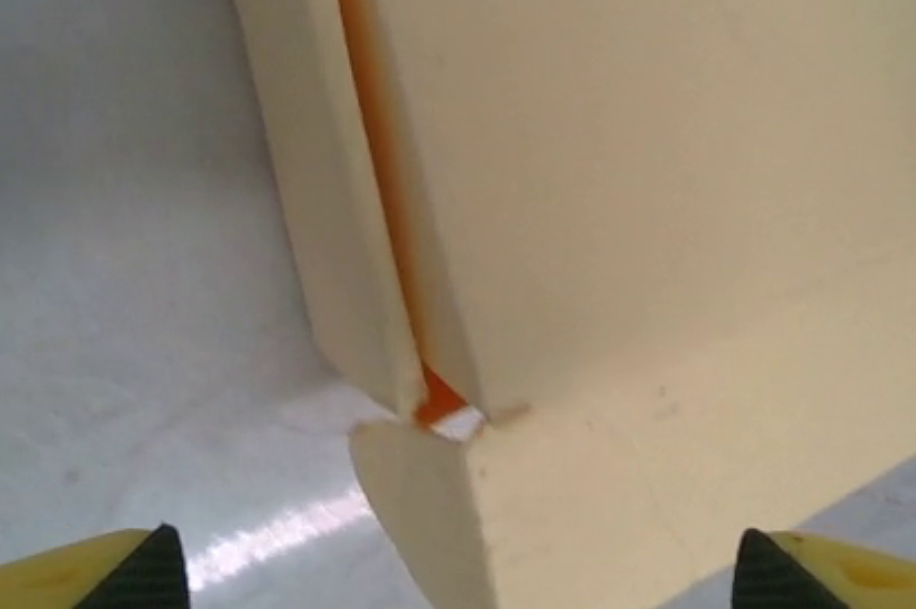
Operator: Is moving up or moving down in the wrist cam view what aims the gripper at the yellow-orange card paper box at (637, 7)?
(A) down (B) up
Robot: (B)
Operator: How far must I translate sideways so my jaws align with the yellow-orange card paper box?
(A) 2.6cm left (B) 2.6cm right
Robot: (B)
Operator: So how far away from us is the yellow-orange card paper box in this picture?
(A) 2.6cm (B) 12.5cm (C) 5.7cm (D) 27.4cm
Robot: (B)
